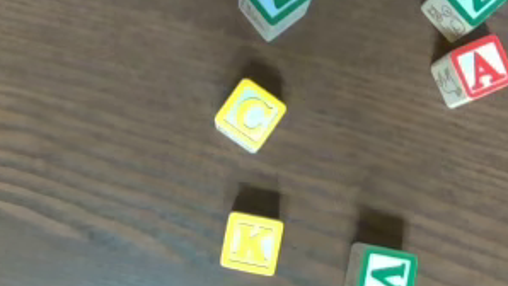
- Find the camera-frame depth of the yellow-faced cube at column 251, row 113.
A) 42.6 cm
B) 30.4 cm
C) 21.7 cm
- B)
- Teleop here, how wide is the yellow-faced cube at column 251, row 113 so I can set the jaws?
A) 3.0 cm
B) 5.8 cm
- A)
